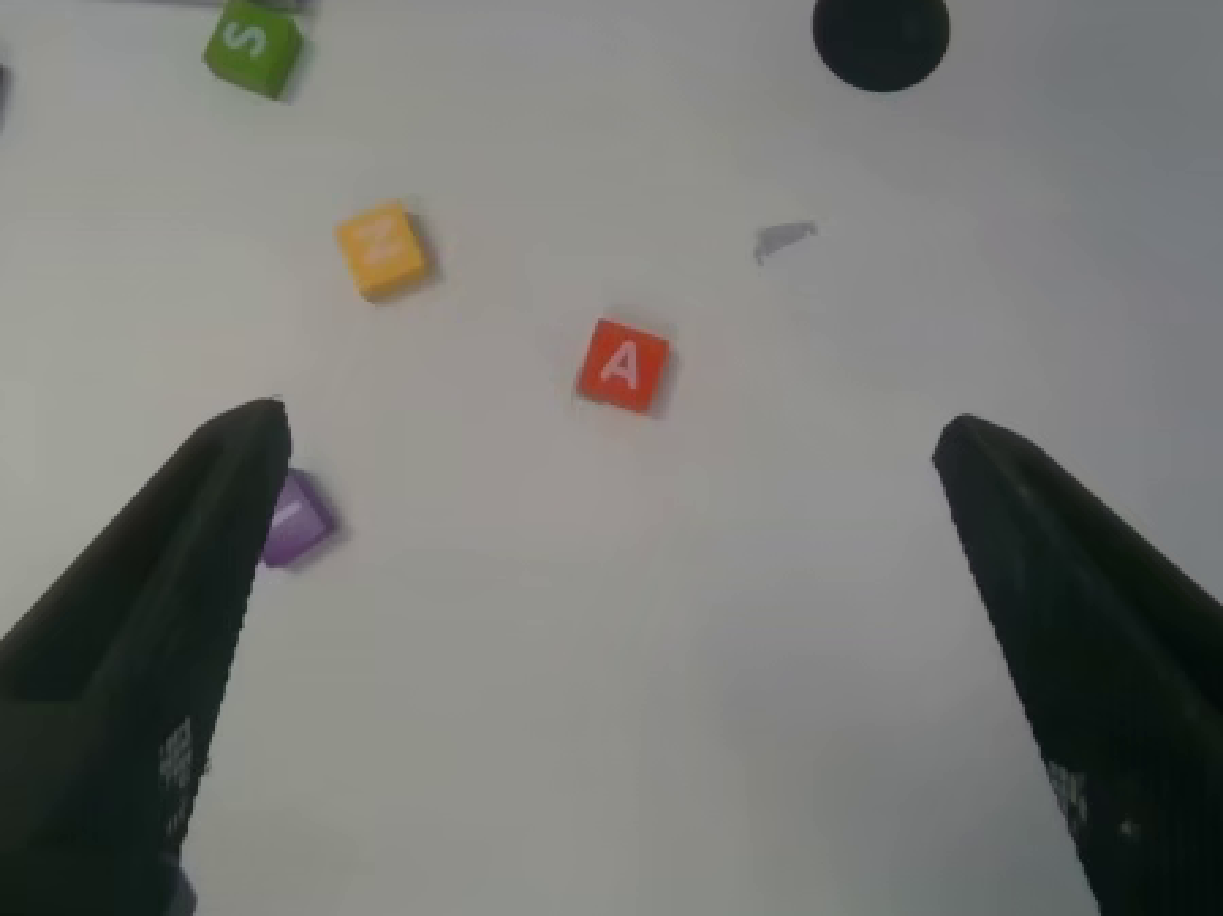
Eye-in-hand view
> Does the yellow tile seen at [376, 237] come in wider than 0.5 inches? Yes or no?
yes
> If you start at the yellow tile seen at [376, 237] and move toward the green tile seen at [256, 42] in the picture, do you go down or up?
up
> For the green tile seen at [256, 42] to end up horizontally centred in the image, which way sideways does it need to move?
right
